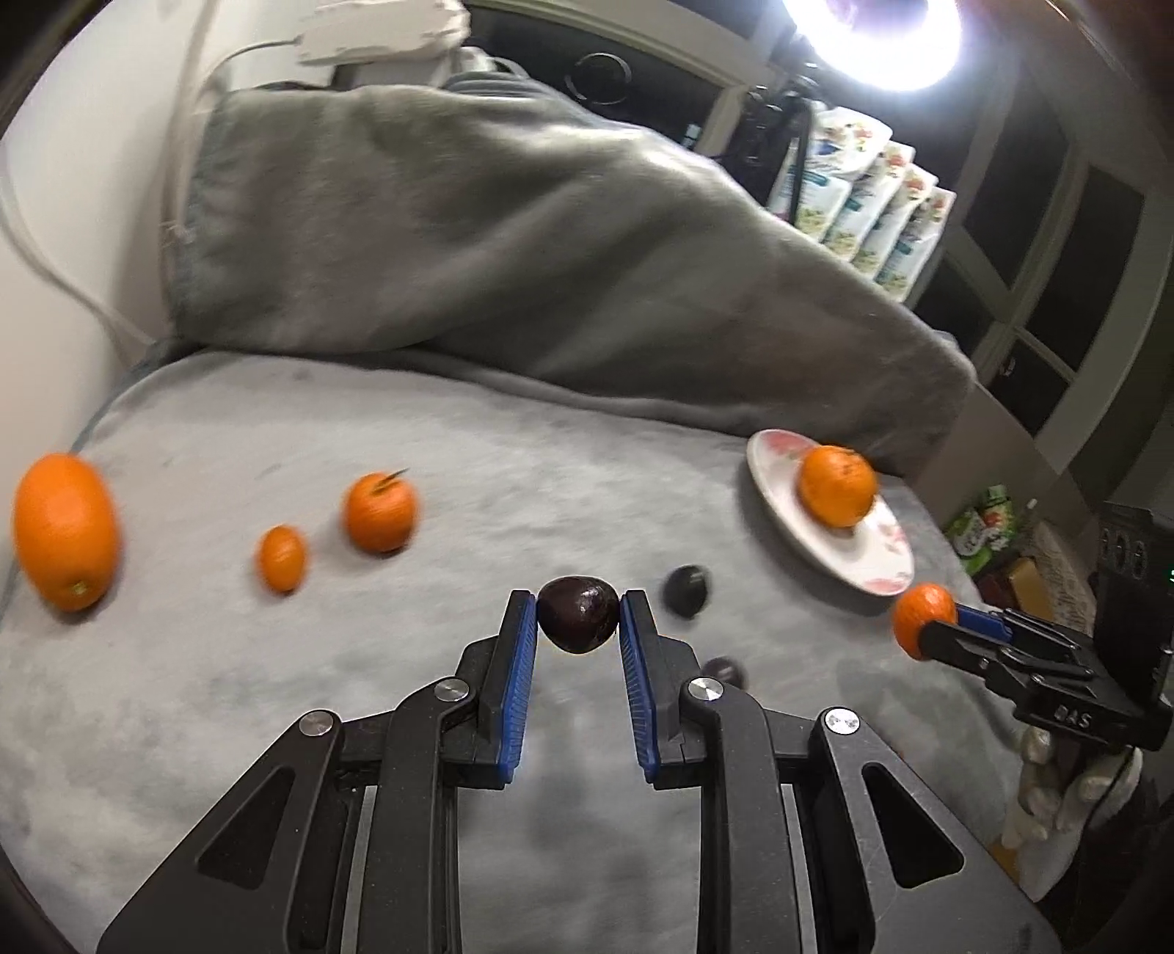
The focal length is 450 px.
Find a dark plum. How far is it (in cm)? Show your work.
Location: (579, 613)
Edge pixels: (578, 575), (578, 654)
Size in the image = 654 - 575 = 79 px
Actual size ≈ 2.2 cm
Depth = focal length * actual size / size in the image = 450 * 2.2 / 79 = 12.5 cm
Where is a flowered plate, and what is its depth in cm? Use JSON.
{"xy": [872, 561], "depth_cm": 31.7}
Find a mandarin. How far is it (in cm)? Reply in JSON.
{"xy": [916, 615], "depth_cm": 16.9}
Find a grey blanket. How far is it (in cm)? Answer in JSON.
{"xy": [219, 696], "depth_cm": 11.8}
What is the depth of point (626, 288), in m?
0.301
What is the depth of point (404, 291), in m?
0.255
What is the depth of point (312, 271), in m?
0.236
